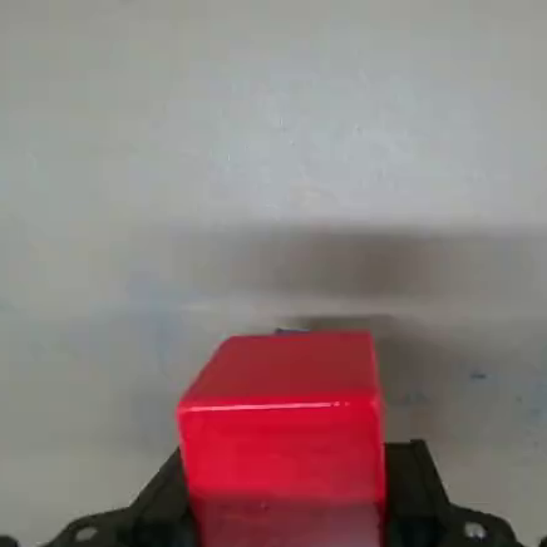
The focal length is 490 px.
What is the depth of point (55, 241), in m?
0.225
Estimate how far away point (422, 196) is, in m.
0.213
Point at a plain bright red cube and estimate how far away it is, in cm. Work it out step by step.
Pixel: (281, 433)
Opposite edges: (183, 457), (382, 445)
Span in the image = sqrt((382 - 183)^2 + (457 - 445)^2) = 199 px
Physical span ≈ 4.6 cm
Distance from the camera = focal length * physical span / span in the image = 490 * 4.6 / 199 = 11.3 cm
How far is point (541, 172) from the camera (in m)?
0.209
